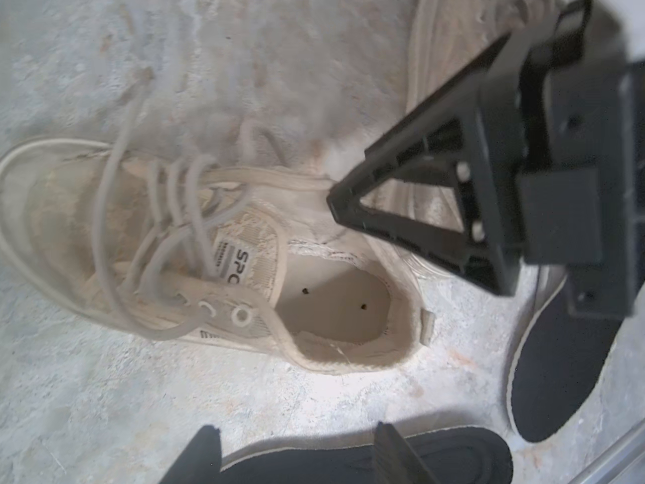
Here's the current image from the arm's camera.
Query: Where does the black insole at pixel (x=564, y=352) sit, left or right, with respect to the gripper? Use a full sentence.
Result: Horizontally, the black insole at pixel (x=564, y=352) is offset from the gripper to the right.
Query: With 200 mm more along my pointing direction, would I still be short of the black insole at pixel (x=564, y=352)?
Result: Nope
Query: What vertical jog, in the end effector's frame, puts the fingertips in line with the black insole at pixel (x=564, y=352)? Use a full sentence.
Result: The gripper's vertical error to the black insole at pixel (x=564, y=352), expressed in its own frame, is 103 mm down.
